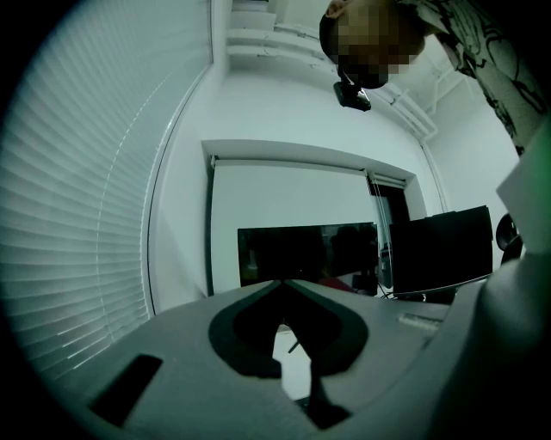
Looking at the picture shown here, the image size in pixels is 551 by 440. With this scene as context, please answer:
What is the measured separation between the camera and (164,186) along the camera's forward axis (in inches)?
14.02

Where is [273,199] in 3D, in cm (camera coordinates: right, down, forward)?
(-2.8, -11.6, 80.3)

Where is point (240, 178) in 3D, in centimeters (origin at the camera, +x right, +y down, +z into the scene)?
(-23.7, -25.6, 78.9)

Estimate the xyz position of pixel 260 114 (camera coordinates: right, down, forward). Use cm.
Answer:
(-12.2, -72.4, 75.9)

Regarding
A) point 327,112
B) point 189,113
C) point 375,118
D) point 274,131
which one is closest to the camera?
point 189,113

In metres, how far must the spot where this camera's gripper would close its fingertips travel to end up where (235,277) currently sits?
0.68

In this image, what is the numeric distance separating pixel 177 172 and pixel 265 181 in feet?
1.66

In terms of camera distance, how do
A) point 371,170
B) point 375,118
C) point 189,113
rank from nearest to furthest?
point 189,113, point 371,170, point 375,118

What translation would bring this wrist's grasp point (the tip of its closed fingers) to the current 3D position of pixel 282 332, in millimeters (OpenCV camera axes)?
(13, 443, 348)

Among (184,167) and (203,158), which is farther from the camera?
(203,158)

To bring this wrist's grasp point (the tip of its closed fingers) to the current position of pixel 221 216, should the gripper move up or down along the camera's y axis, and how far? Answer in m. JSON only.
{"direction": "up", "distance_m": 0.067}

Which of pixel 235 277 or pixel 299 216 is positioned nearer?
pixel 235 277

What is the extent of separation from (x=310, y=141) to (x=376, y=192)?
933mm

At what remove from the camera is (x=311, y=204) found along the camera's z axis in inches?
33.39

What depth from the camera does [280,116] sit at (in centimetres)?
78.6

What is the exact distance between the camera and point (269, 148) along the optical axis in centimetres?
77.3

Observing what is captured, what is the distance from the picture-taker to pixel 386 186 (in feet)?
3.84

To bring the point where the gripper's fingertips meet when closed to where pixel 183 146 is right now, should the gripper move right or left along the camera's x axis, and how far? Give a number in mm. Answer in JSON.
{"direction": "left", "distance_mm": 425}

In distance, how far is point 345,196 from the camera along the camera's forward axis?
922 mm

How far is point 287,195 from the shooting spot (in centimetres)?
82.8

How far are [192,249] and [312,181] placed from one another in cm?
85.3

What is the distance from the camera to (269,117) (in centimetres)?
76.6

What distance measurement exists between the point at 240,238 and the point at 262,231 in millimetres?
74

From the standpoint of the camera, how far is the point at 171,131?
0.36 metres

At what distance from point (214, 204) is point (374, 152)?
1.33 m

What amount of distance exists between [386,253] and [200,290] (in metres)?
1.64

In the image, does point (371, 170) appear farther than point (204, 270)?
Yes
